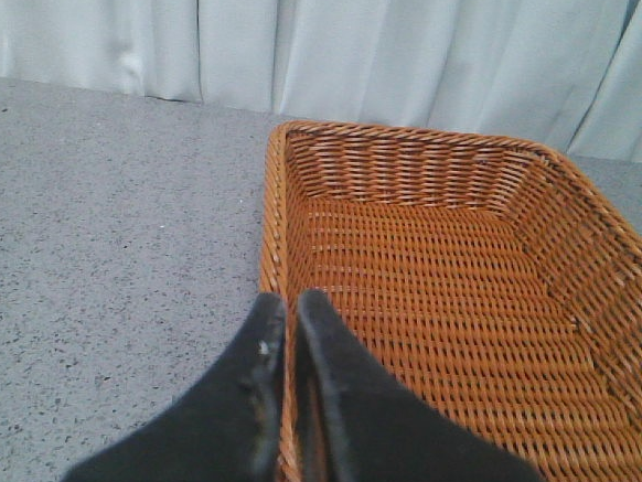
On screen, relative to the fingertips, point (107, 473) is lower.
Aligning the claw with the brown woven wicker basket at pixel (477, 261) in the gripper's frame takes 14.2cm to the right and 11.1cm down.
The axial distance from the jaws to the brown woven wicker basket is 26.2cm.
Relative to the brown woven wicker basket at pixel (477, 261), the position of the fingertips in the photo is lower.
